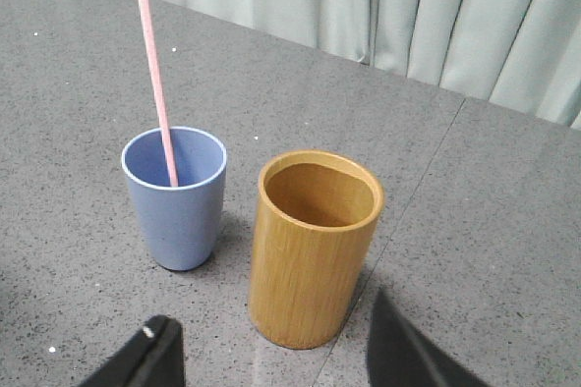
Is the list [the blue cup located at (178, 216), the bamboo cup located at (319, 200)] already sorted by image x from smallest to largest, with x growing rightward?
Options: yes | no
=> yes
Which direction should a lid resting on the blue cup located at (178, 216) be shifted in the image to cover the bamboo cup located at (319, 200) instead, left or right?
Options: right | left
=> right
